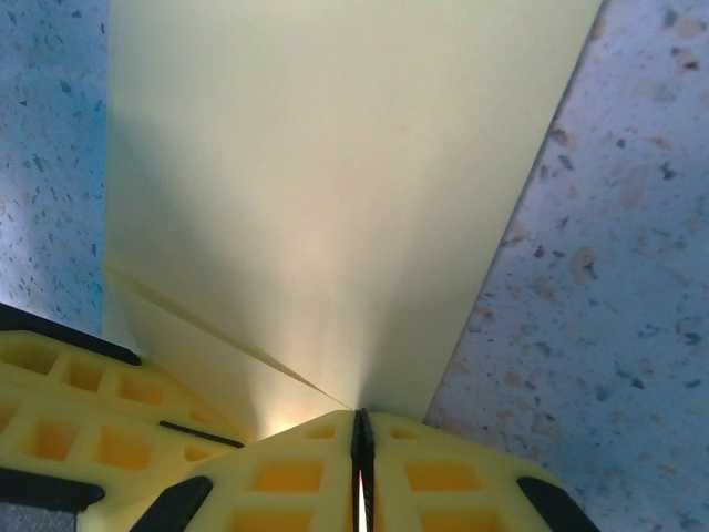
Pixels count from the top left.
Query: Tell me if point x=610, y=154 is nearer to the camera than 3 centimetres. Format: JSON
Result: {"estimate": false}
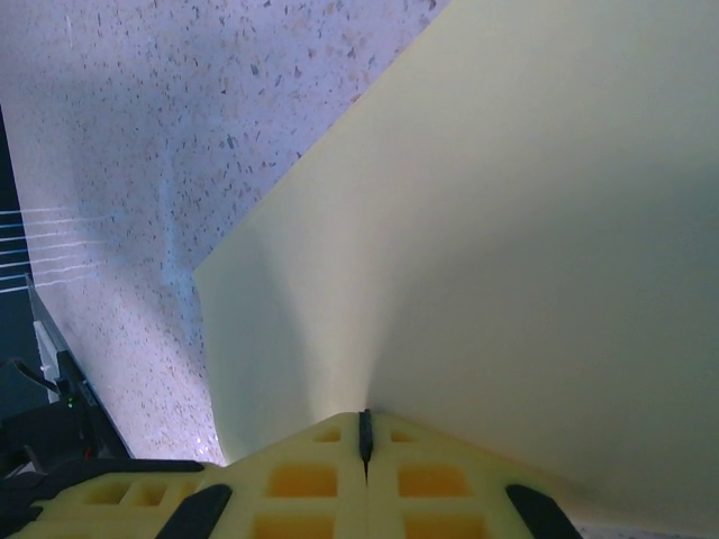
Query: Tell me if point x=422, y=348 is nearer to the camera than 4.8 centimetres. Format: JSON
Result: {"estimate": false}
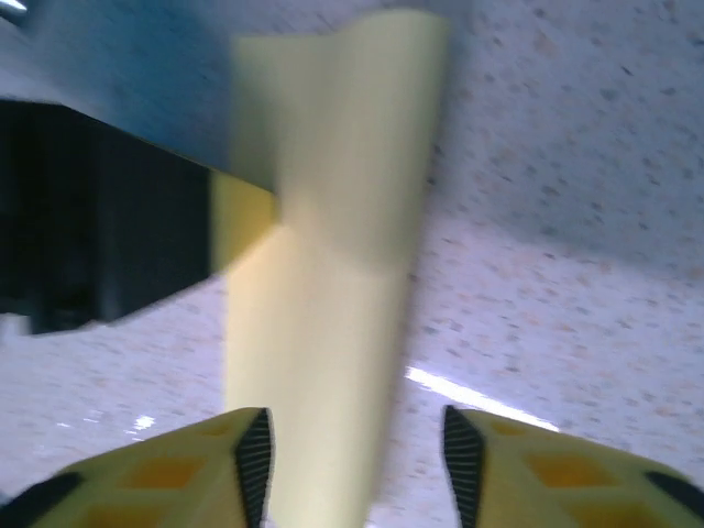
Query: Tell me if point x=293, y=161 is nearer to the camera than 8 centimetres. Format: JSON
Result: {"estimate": false}
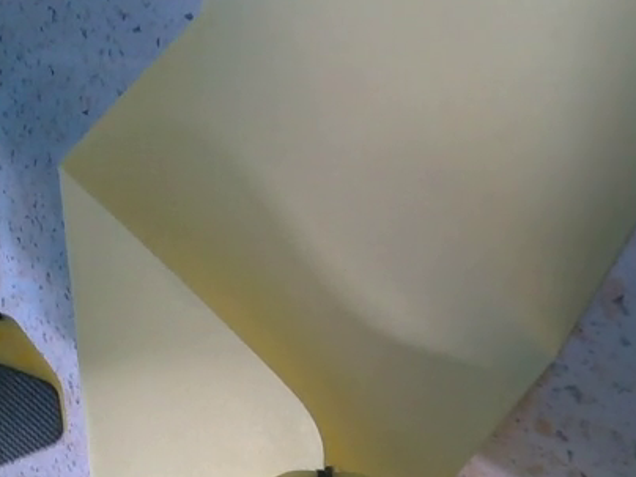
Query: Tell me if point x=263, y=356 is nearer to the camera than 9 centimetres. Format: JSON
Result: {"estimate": false}
